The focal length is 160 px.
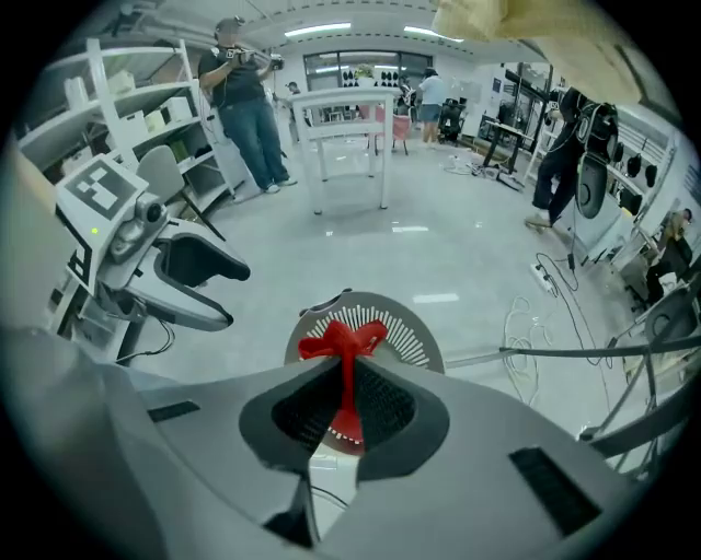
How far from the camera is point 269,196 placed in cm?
149.2

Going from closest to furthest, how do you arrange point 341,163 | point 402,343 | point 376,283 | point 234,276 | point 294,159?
point 234,276 → point 402,343 → point 376,283 → point 341,163 → point 294,159

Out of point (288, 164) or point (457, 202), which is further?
point (288, 164)

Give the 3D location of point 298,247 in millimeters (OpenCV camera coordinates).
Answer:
(-314, -169, 966)

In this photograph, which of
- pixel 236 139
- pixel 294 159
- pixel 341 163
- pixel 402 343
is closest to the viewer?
pixel 402 343

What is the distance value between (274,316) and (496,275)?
1185 mm

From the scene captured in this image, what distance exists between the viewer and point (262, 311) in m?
0.718

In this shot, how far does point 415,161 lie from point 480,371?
8.224ft

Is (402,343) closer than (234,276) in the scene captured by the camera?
No

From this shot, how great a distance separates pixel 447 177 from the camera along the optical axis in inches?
62.76

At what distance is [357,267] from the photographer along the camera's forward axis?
839mm

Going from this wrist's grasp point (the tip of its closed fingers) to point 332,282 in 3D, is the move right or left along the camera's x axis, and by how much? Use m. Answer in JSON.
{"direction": "left", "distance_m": 0.080}

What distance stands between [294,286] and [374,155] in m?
1.484

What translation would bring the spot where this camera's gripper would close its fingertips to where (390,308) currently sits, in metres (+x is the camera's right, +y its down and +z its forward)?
(0.109, 0.032, 0.303)

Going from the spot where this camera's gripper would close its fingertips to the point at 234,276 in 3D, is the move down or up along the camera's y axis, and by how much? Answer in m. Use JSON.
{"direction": "up", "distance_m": 0.052}

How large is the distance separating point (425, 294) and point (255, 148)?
191.8 centimetres

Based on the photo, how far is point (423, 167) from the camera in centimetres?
178.0

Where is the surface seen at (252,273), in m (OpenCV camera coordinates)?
(-0.561, -0.009, 0.866)

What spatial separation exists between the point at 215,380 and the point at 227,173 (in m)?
2.212

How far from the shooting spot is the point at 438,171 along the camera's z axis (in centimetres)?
172.1

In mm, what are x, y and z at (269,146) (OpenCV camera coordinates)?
(-812, -1313, 1317)

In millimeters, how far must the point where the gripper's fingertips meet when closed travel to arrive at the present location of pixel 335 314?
350

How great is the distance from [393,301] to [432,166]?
7.541 ft

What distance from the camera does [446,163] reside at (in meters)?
1.958

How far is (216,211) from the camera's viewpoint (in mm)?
1473

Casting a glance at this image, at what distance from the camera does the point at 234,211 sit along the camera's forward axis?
138.6 cm

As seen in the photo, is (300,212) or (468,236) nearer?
(468,236)
